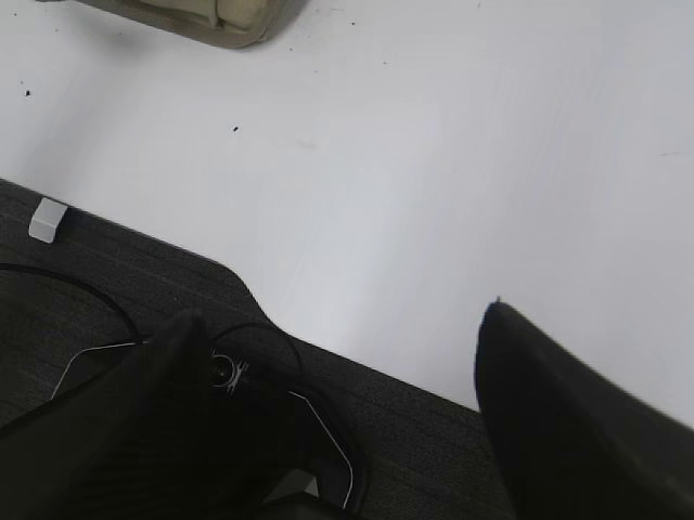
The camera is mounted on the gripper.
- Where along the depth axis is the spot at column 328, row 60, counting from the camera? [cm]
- 34.4 cm
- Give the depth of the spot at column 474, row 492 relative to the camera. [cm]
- 95.3 cm
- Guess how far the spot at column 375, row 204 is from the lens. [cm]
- 32.1 cm
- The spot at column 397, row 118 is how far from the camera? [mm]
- 332 mm
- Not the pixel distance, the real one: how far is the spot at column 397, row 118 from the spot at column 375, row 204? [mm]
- 57 mm
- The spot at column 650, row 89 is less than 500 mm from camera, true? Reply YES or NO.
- YES
